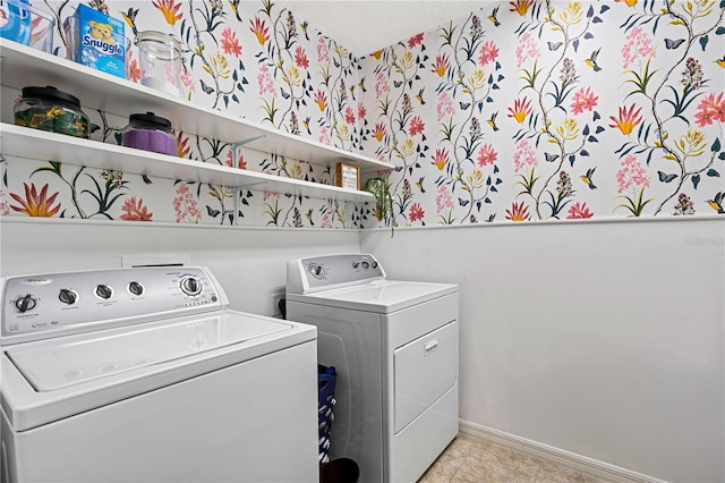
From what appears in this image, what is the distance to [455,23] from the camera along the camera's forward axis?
210 centimetres

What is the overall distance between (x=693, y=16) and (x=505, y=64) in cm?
76

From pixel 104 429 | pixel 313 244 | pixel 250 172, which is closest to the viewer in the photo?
pixel 104 429

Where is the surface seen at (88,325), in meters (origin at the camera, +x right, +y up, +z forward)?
(-0.80, -0.25, 1.02)

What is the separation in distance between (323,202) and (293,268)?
0.65 m

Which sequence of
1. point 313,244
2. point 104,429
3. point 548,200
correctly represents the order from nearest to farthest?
point 104,429 → point 548,200 → point 313,244

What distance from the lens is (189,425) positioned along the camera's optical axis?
0.80 meters

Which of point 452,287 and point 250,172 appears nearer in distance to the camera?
point 250,172

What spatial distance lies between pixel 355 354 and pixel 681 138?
1688mm

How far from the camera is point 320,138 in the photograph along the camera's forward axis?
2.24m

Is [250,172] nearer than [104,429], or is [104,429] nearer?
[104,429]

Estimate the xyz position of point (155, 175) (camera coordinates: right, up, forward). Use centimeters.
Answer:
(-86, 28, 146)

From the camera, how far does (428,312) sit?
5.61 feet

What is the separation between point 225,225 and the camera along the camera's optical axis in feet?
5.60

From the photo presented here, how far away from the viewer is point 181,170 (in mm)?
1379

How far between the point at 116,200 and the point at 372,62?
1873 millimetres

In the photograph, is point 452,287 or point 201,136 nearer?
point 201,136

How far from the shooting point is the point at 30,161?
117cm

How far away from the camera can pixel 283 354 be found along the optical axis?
1.01 m

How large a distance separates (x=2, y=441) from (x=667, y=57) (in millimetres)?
2485

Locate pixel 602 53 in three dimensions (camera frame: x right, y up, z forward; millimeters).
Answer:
(1141, 893, 1671)

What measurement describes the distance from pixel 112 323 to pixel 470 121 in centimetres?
196

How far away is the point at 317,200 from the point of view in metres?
2.23
